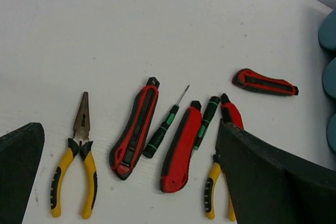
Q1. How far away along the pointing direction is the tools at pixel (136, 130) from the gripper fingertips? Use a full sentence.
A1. Moving straight along its axis, the tool tip reaches the level of the tools at pixel (136, 130) after 140 millimeters.

